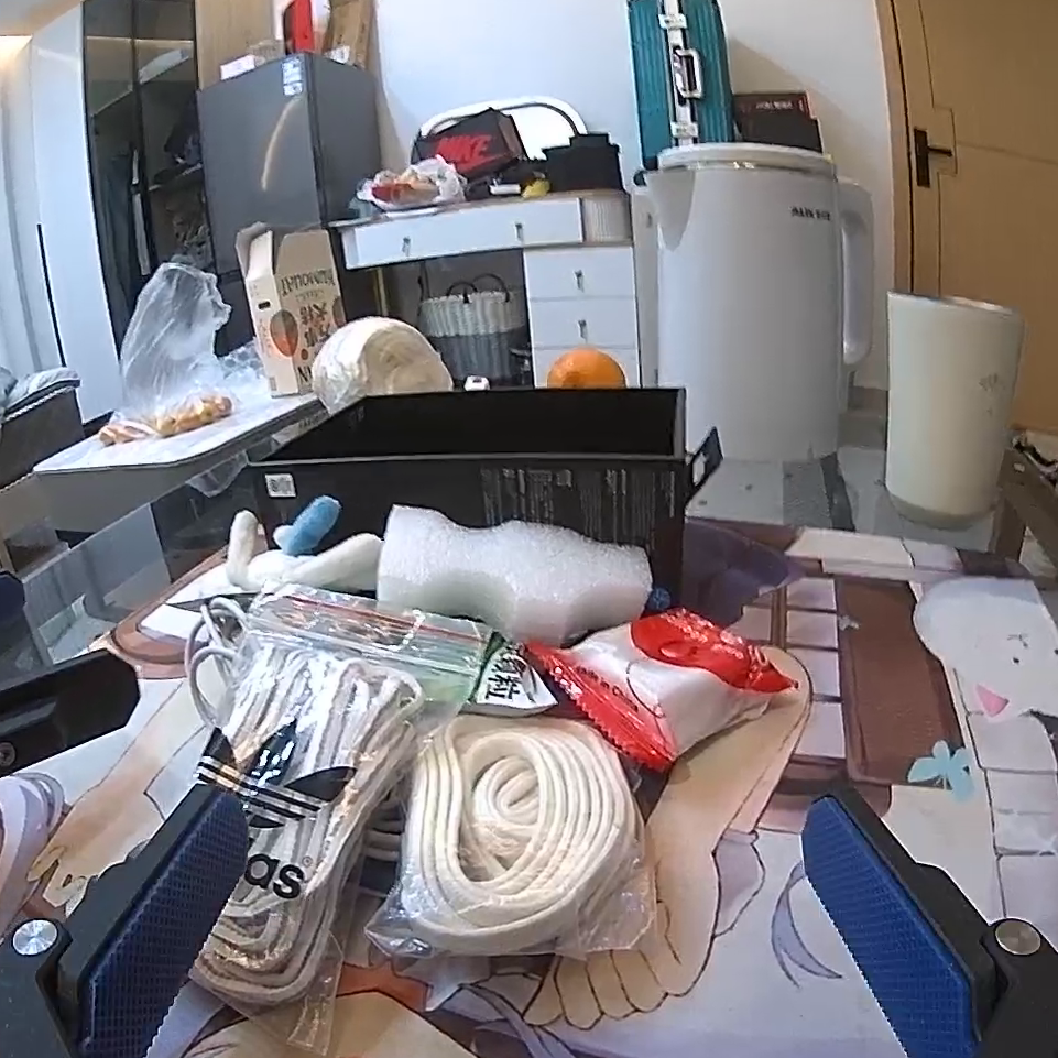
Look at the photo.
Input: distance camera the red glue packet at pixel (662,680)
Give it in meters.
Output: 0.194 meters
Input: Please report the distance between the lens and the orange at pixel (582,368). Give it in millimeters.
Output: 515 millimeters
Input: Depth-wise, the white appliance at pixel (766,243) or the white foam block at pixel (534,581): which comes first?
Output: The white foam block
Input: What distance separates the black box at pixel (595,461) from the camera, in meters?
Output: 0.231 meters
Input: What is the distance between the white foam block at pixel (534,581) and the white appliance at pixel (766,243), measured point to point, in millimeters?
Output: 315 millimeters
